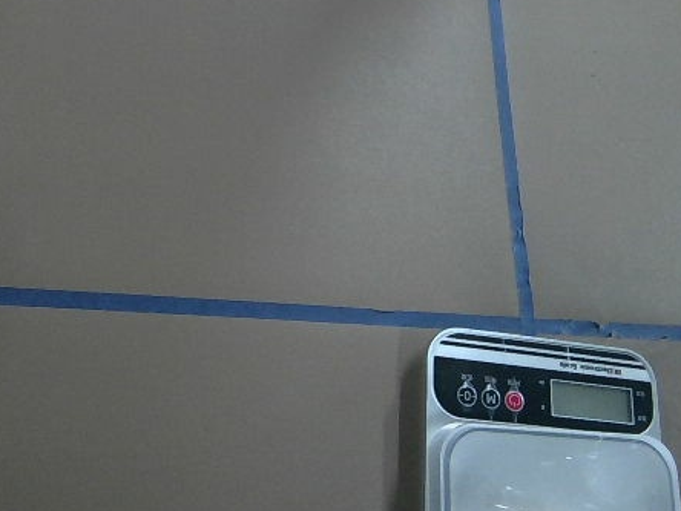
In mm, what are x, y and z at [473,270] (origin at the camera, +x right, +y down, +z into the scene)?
(83, 10, 457)

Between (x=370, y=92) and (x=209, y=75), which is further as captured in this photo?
(x=370, y=92)

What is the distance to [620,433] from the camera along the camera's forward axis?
0.421 m

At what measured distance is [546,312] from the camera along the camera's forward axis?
465mm

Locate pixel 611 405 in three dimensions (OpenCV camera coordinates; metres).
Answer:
(0.160, 0.089, 0.438)

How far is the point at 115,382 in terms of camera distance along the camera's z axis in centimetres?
37.5

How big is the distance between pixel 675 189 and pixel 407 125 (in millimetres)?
202

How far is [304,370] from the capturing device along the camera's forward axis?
40.7 cm

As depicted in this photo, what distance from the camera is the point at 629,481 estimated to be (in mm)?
412

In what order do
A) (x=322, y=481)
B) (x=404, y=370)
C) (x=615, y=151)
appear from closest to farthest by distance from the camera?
1. (x=322, y=481)
2. (x=404, y=370)
3. (x=615, y=151)

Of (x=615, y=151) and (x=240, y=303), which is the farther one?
(x=615, y=151)

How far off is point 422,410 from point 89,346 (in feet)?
0.632

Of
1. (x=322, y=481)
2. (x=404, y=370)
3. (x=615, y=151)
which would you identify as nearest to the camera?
(x=322, y=481)

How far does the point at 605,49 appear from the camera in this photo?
21.26 inches

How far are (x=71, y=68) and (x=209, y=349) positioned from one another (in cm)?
18.7

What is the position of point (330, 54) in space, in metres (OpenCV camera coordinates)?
(-0.007, -0.132, 0.470)

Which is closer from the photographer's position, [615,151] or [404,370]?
[404,370]

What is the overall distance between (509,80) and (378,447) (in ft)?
0.883

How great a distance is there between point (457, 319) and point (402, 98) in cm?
15.0

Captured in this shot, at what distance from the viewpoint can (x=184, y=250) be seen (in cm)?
40.5

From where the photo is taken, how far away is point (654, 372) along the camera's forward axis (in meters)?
0.476

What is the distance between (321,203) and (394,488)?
0.172 metres

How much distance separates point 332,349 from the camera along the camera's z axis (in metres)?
0.416
